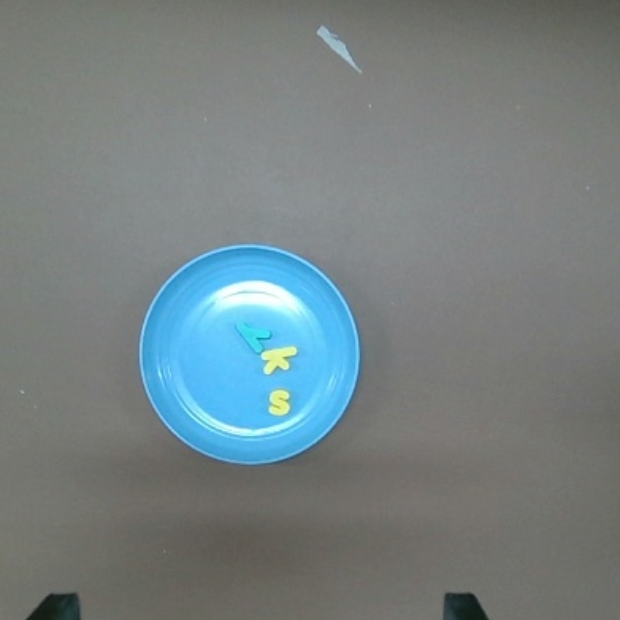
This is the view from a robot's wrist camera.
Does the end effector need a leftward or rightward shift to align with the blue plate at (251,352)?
Left
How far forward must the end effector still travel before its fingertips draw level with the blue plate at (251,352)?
~41.1 cm
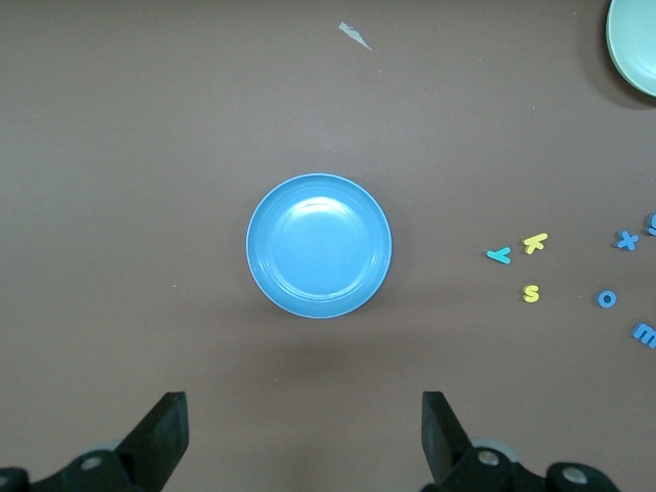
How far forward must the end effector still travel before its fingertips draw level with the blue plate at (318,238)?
~39.5 cm
